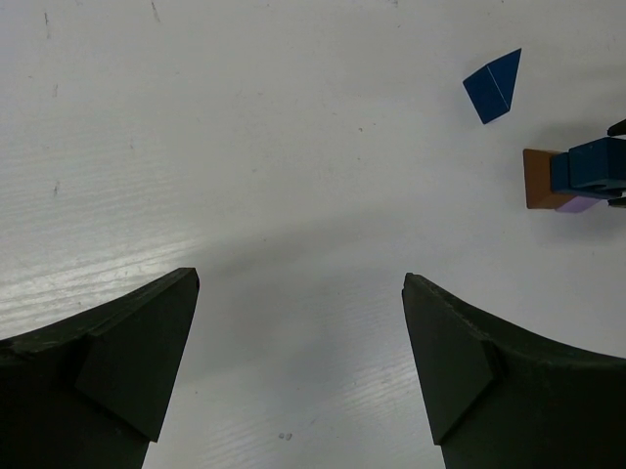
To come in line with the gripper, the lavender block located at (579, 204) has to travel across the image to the left.
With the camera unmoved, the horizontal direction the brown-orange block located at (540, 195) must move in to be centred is left.
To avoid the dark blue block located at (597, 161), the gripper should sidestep left.
